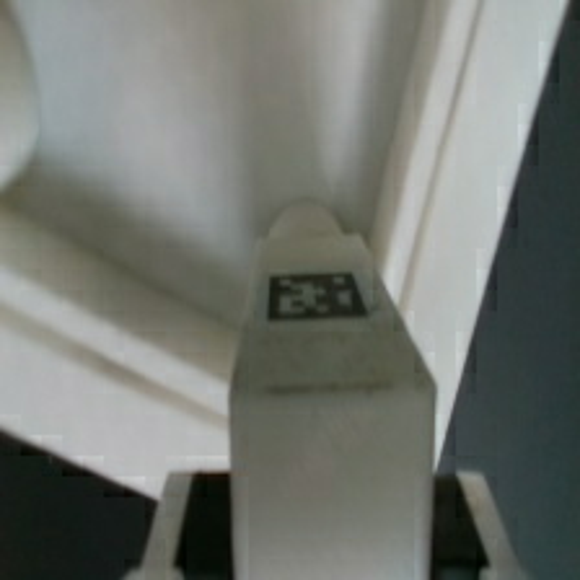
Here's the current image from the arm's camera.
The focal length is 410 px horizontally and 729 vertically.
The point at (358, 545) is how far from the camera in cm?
6.3 cm

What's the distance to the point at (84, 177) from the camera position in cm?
14.7 cm

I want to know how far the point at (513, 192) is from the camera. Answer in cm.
14.7 cm

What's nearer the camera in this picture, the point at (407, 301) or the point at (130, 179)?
the point at (407, 301)

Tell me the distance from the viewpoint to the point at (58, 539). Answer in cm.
17.7 cm

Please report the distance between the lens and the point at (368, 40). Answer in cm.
13.7 cm

